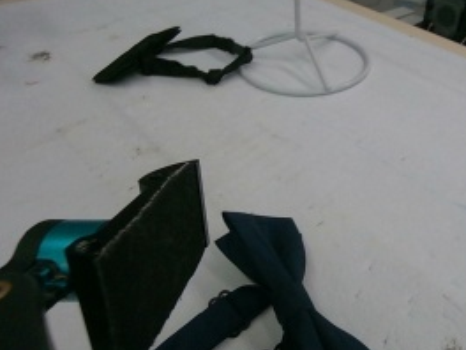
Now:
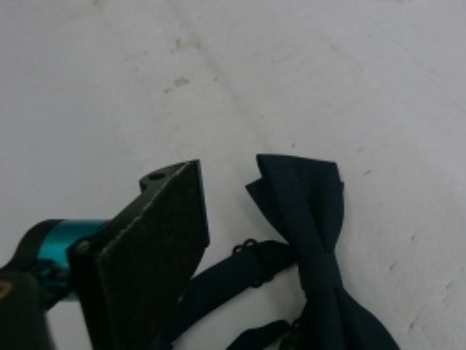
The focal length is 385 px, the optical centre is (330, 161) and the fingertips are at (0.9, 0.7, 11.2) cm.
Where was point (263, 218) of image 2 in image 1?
[234, 268]
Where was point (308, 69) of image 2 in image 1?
[255, 154]
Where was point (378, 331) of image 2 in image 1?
[356, 345]
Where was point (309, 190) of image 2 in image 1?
[272, 237]
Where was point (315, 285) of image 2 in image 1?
[289, 311]
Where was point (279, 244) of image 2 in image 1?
[252, 288]
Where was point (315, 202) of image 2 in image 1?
[278, 247]
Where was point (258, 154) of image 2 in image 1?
[224, 212]
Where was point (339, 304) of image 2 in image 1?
[315, 324]
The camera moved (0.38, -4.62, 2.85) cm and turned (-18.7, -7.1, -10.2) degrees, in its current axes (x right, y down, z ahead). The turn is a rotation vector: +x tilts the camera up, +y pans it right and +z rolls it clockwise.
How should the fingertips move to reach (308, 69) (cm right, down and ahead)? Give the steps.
In image 1: (255, 154)
Lens distortion: small
Corrected for the turn = (255, 154) rotated by (18.7, 7.1, 10.2) degrees = (315, 15)
Disparity in y = 15 - 69 = -54 px
Pixels from centre = 15 - 161 = -146 px
Depth = (focal length * move down - pixels from centre * move ahead) / disparity = (385 * (-4.62) - (-146) * 2.85) / (-54) = (-1778.7 - (-416.1)) / (-54) = -1362.6 / (-54) = 25.2 cm
Right of the camera = (x - centre x) * depth / focal length = (308 - 330) * 25.2 / 385 = -1.4 cm
Down from the camera = (y - centre y) * depth / focal length = (69 - 161) * 25.2 / 385 = -6.0 cm
From the fingertips = (right, down, depth) - fingertips = (-1.4, -6.0, 25.2) - (0.9, 0.7, 11.2) = (-2.3, -6.7, 14.0) cm
If I closed now, would that point be between the fingertips? no
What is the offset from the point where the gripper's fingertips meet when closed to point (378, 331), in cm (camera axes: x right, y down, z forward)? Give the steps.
In image 1: (356, 345)
Lens distortion: small
Corrected for the turn = (356, 345) rotated by (18.7, 7.1, 10.2) degrees = (380, 214)
Disparity in y = 214 - 331 = -117 px
Pixels from centre = 214 - 161 = 53 px
Depth = (focal length * move down - pixels from centre * move ahead) / disparity = (385 * (-4.62) - 53 * 2.85) / (-117) = (-1778.7 - 151.05) / (-117) = -1929.75 / (-117) = 16.5 cm
Right of the camera = (x - centre x) * depth / focal length = (378 - 330) * 16.5 / 385 = 2.1 cm
Down from the camera = (y - centre y) * depth / focal length = (331 - 161) * 16.5 / 385 = 7.3 cm
From the fingertips = (right, down, depth) - fingertips = (2.1, 7.3, 16.5) - (0.9, 0.7, 11.2) = (1.2, 6.6, 5.3) cm
If I closed now, would that point be between the fingertips? no
